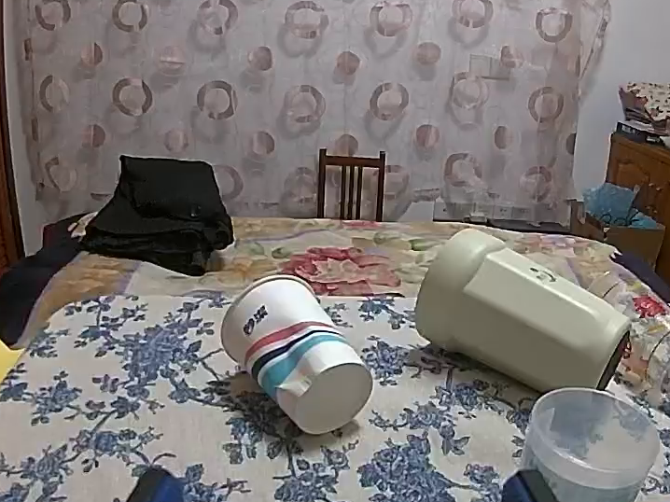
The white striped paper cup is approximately 0.055 metres in width.
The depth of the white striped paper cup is 0.335 metres.
